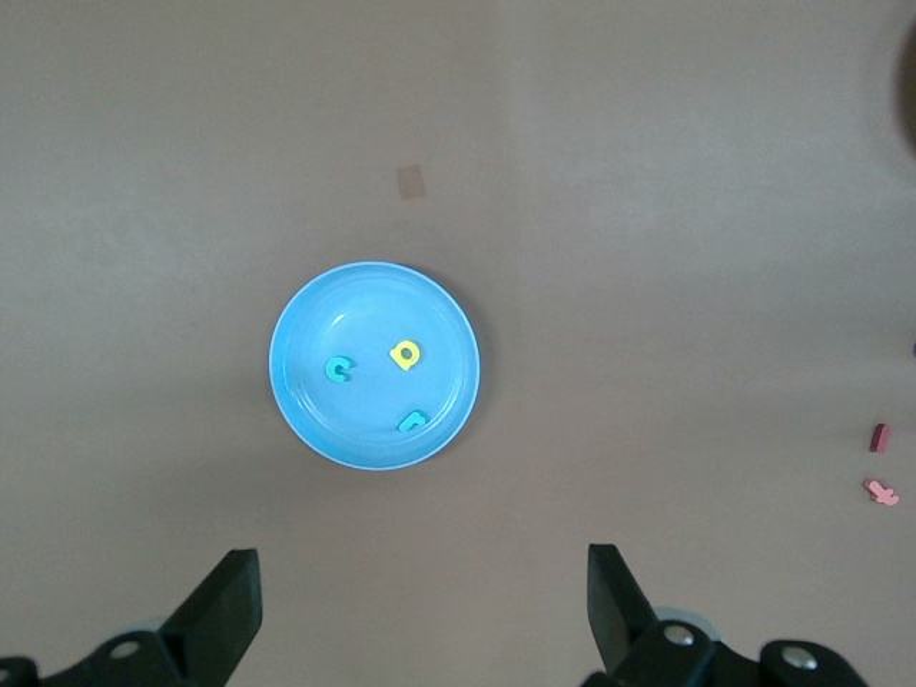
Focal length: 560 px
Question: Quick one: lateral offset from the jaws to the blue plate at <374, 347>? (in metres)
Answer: Roughly 0.075 m to the left for the blue plate at <374, 347>.

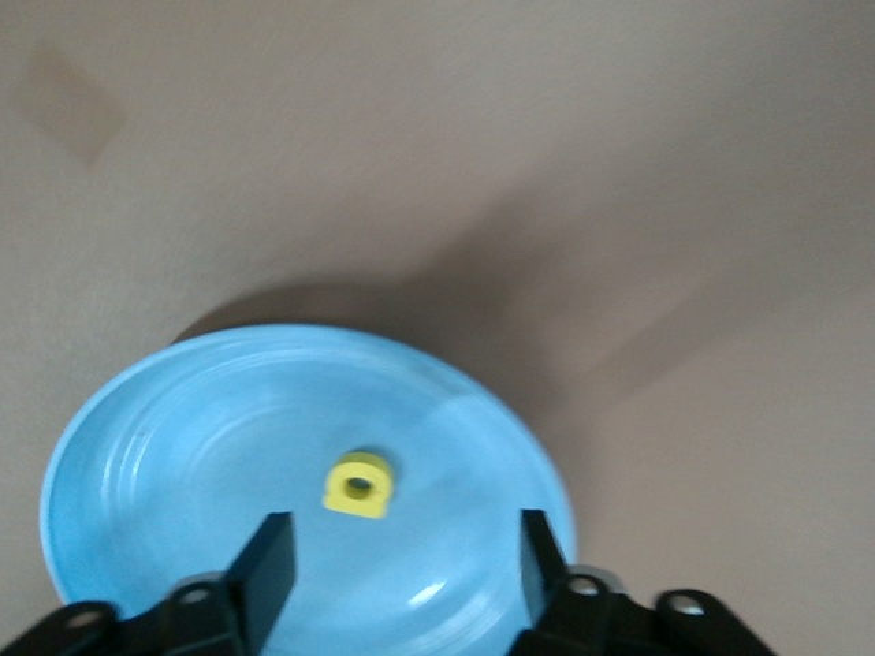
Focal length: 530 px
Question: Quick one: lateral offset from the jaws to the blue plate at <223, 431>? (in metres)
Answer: Roughly 0.074 m to the left for the blue plate at <223, 431>.

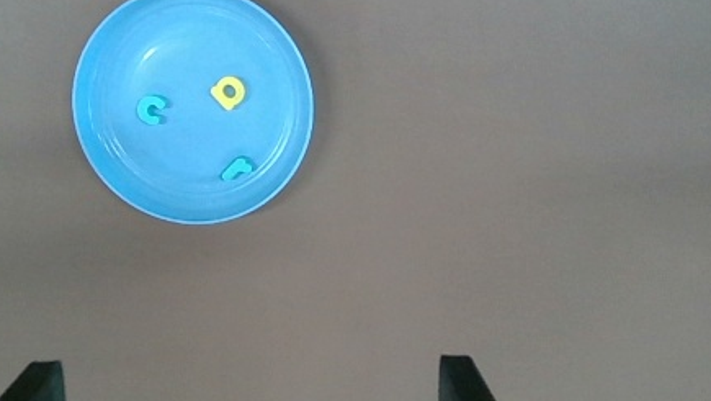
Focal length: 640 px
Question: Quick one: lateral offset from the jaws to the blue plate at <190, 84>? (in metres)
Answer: Roughly 0.079 m to the left for the blue plate at <190, 84>.

